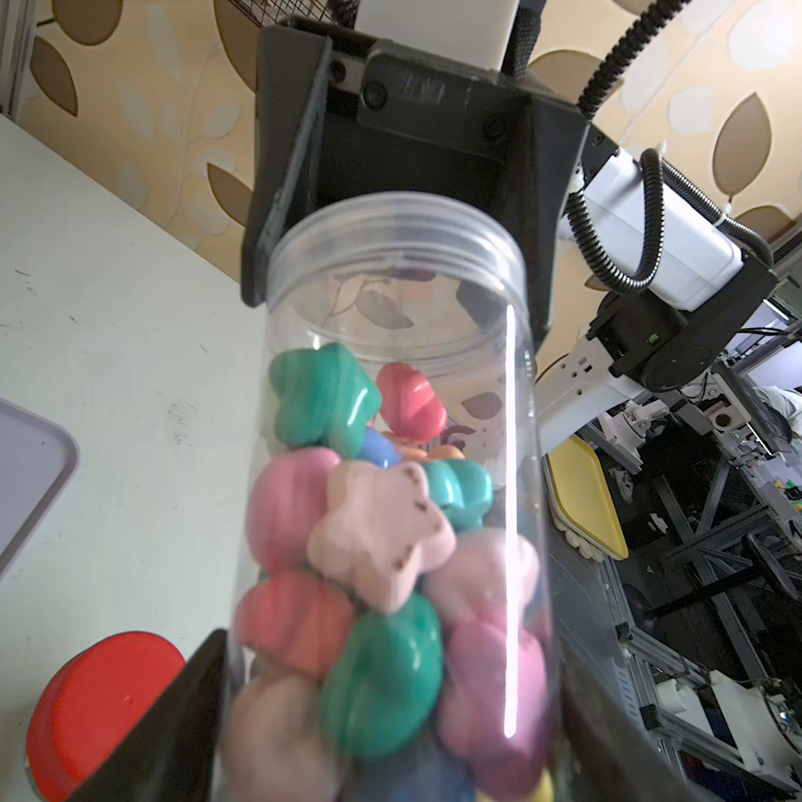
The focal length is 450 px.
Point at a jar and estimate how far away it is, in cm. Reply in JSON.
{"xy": [418, 591], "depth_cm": 7.7}
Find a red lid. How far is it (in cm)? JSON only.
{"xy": [105, 686], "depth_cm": 22.2}
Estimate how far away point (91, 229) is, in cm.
57.6
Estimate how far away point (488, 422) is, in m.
0.091
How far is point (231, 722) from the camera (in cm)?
7.5
